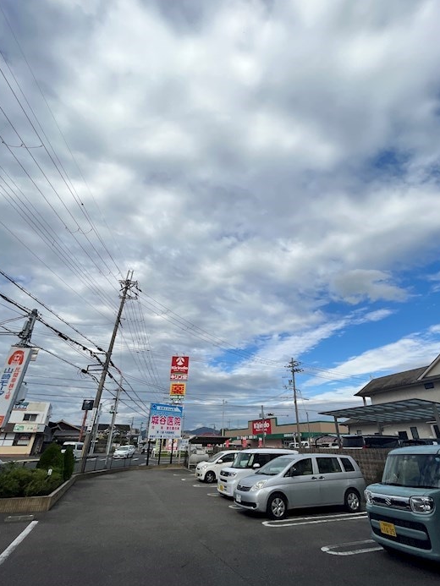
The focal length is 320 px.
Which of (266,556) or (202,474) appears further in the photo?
(202,474)

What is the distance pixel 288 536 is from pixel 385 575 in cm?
244

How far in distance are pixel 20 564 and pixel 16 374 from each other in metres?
9.00

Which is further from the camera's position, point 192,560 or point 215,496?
point 215,496

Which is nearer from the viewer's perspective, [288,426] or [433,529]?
[433,529]

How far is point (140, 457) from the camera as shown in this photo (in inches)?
1767

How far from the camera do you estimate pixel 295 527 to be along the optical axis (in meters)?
7.29

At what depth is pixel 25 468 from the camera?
36.1 ft

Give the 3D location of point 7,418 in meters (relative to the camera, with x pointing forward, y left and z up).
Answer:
(12.11, 7.88, -4.70)

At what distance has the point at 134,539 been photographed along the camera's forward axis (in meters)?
6.42

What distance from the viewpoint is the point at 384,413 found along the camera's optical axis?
56.0 ft

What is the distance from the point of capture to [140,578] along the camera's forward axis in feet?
14.6

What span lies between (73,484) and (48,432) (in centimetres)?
3846

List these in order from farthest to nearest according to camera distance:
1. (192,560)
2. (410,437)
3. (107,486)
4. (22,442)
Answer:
(22,442), (410,437), (107,486), (192,560)

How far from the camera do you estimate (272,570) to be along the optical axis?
15.4 ft

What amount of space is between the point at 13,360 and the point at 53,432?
1768 inches

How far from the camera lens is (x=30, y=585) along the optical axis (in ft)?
13.9

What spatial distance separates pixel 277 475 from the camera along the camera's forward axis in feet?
27.3

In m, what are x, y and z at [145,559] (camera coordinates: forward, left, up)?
(5.21, 1.20, -4.38)

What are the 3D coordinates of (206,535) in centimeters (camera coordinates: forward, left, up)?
(667, 26, -514)

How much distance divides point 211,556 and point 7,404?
33.6 feet

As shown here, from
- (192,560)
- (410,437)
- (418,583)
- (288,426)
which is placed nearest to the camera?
(418,583)

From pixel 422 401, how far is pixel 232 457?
1024 cm
